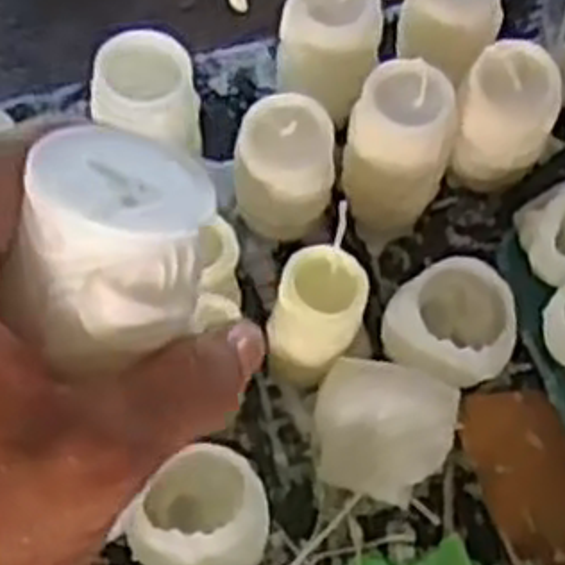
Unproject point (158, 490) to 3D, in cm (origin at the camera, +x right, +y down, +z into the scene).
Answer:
(-7.4, 12.4, 76.2)

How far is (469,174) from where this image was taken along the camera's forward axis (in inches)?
33.95

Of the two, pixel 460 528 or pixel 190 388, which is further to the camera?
pixel 460 528

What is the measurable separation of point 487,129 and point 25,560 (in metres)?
0.60

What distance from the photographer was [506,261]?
83.9 centimetres

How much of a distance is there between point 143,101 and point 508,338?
10.52 inches

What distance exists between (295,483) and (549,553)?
6.32 inches

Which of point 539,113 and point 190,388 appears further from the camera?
point 539,113

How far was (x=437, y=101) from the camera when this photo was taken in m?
0.80

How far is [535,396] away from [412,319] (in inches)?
4.27

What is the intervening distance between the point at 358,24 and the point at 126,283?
555mm

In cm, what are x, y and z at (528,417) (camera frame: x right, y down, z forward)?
(15.8, 8.7, 81.9)

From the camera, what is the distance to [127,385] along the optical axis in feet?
1.01

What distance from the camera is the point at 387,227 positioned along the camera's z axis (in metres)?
0.88

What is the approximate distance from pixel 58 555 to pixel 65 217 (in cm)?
7.9

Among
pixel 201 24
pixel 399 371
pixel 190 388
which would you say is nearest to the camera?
pixel 190 388

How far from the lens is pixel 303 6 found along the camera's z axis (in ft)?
2.73

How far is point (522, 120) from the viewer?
826mm

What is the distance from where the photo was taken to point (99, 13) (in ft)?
6.93

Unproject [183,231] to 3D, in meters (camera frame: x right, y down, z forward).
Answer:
(-0.024, -0.012, 0.314)

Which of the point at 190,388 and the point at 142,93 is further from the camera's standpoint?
the point at 142,93

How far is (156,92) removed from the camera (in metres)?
0.79

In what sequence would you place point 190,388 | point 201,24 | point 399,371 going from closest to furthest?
point 190,388, point 399,371, point 201,24
